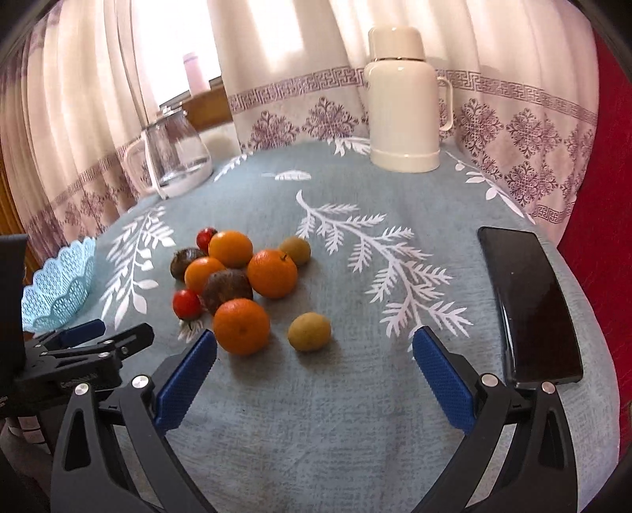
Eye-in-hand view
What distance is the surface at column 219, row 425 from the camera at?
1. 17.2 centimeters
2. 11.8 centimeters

2

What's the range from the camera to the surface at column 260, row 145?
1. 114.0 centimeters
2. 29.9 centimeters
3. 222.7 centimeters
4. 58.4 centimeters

4

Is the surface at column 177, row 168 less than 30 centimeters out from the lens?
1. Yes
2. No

2

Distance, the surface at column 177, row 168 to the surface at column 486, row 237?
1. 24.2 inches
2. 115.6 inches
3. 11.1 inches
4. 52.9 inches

1

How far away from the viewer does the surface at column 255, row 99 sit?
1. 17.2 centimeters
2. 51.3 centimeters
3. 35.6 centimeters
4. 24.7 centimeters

2

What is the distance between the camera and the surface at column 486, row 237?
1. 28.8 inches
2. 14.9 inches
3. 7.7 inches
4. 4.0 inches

3

